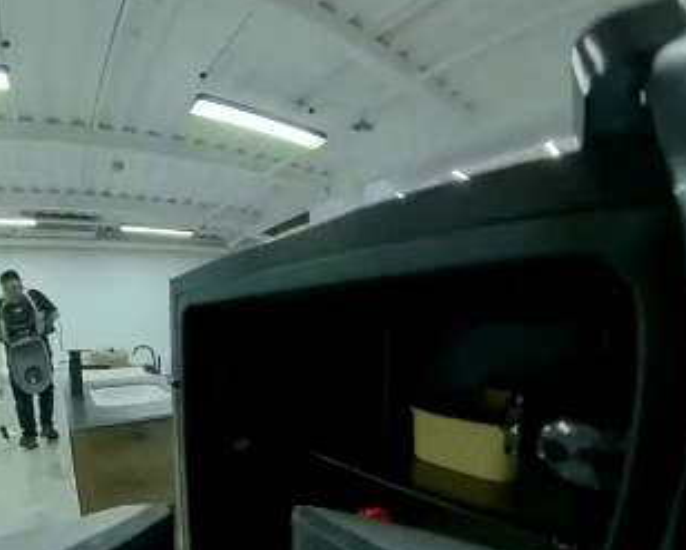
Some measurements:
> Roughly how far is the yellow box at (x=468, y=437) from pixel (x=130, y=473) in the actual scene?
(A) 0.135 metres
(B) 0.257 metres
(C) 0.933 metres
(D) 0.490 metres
(C) 0.933 metres
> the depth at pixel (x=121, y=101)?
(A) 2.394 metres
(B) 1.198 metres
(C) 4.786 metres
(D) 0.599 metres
(A) 2.394 metres
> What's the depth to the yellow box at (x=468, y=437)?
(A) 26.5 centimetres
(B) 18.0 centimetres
(A) 26.5 centimetres
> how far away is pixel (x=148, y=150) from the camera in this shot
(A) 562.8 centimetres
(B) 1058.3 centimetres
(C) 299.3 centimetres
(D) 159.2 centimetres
(C) 299.3 centimetres
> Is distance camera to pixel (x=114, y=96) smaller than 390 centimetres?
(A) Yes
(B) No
(A) Yes
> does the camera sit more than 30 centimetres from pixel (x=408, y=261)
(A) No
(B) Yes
(A) No
